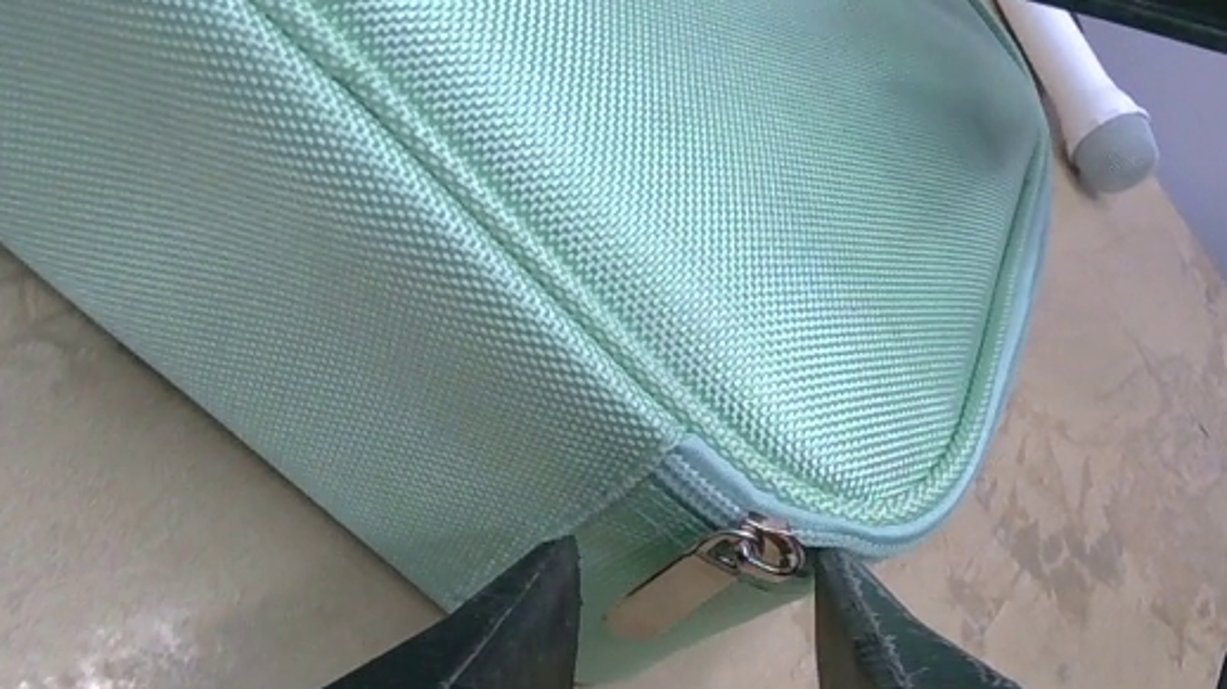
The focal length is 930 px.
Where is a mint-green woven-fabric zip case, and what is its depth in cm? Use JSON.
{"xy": [553, 188], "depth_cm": 13.6}
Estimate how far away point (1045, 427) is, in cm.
40.3
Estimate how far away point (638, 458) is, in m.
0.139
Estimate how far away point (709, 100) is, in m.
0.167
